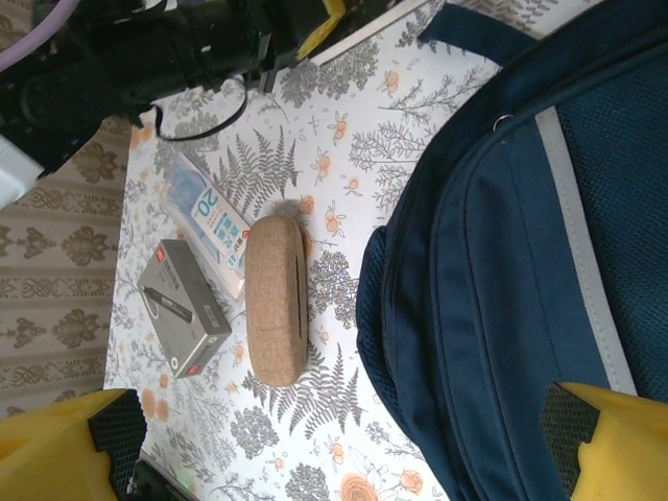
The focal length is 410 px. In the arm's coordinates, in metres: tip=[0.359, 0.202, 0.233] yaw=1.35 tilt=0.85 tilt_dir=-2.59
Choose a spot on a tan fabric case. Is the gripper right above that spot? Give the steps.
Tan fabric case: at (277, 303)
Spot straight below the gripper: (513, 348)
Gap right in the picture ≈ -0.212 m
Gap up in the picture ≈ 0.024 m
Picture right, in the arm's axes = (cos(yaw), sin(yaw)) = (cos(1.35), sin(1.35)) = (0.219, 0.976)
Picture up, in the arm's axes = (-sin(yaw), cos(yaw)) = (-0.976, 0.219)
Move = gap right · picture right + gap up · picture up = -0.212 · (0.219, 0.976) + 0.024 · (-0.976, 0.219) = (-0.070, -0.202) m
Target = tip + move = (0.359, 0.202) + (-0.070, -0.202) = (0.289, 0.000) m
Distance to move = √((-0.070)² + (-0.202)²) = 0.214 m
Lined up (within 0.02 m)? 0.214 ≥ 0.02, so no
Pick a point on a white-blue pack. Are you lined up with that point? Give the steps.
White-blue pack: at (210, 223)
Spot straight below the gripper: (513, 348)
Gap right in the picture ≈ -0.355 m
Gap up in the picture ≈ 0.120 m
Picture right, in the arm's axes = (cos(yaw), sin(yaw)) = (cos(1.35), sin(1.35)) = (0.219, 0.976)
Picture up, in the arm's axes = (-sin(yaw), cos(yaw)) = (-0.976, 0.219)
Move = gap right · picture right + gap up · picture up = -0.355 · (0.219, 0.976) + 0.120 · (-0.976, 0.219) = (-0.195, -0.320) m
Target = tip + move = (0.359, 0.202) + (-0.195, -0.320) = (0.164, -0.118) m
Distance to move = √((-0.195)² + (-0.320)²) = 0.375 m
Lined up (within 0.02 m)? 0.375 ≥ 0.02, so no
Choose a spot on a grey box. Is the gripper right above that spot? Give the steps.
Grey box: at (183, 307)
Spot straight below the gripper: (513, 348)
Gap right in the picture ≈ -0.369 m
Gap up in the picture ≈ 0.022 m
Picture right, in the arm's axes = (cos(yaw), sin(yaw)) = (cos(1.35), sin(1.35)) = (0.219, 0.976)
Picture up, in the arm's axes = (-sin(yaw), cos(yaw)) = (-0.976, 0.219)
Move = gap right · picture right + gap up · picture up = -0.369 · (0.219, 0.976) + 0.022 · (-0.976, 0.219) = (-0.102, -0.355) m
Target = tip + move = (0.359, 0.202) + (-0.102, -0.355) = (0.257, -0.153) m
Distance to move = √((-0.102)² + (-0.355)²) = 0.369 m
Lined up (within 0.02 m)? 0.369 ≥ 0.02, so no
